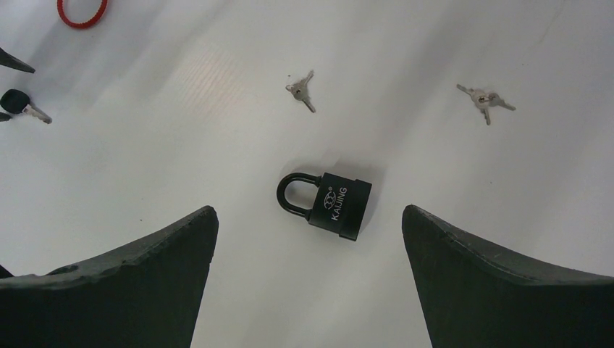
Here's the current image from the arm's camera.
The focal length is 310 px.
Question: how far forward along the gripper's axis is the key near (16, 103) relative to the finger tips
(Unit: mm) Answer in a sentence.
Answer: The key near (16, 103) lies ahead of the gripper tips, along the gripper axis, by 205 millimetres.

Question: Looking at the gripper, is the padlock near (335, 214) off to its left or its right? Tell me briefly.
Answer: The padlock near (335, 214) lies to the gripper's right.

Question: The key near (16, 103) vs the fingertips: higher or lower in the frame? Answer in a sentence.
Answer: The key near (16, 103) is higher in the frame.

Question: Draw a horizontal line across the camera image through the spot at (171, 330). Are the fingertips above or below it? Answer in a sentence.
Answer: The fingertips appear above the spot at (171, 330) in the camera image.

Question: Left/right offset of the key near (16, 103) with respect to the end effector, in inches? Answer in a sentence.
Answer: Measured sideways from the fingers, the position of the key near (16, 103) is 13.1 inches to the left.

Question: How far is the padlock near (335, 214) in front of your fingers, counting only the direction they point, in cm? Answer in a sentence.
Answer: The approach-axis offset between the TCP and the padlock near (335, 214) is 7.5 centimetres.

